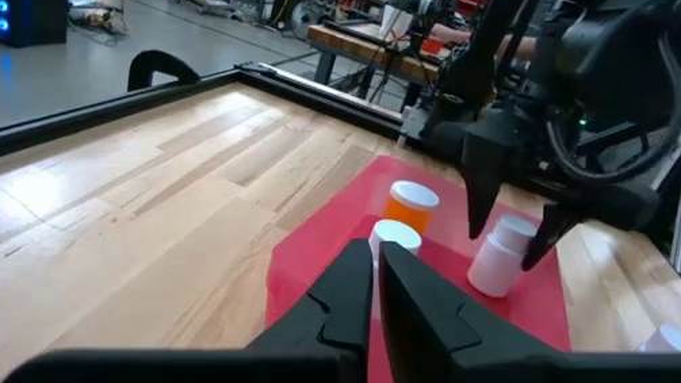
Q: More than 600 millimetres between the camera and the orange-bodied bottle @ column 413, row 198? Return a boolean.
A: false
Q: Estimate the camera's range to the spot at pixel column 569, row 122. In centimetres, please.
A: 33.2 centimetres
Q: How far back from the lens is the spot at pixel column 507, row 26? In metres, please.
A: 0.592 metres
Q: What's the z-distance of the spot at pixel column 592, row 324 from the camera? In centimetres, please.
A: 41.8 centimetres
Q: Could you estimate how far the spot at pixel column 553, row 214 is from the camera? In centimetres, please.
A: 35.5 centimetres
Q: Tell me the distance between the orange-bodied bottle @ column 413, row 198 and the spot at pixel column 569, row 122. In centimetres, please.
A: 13.6 centimetres
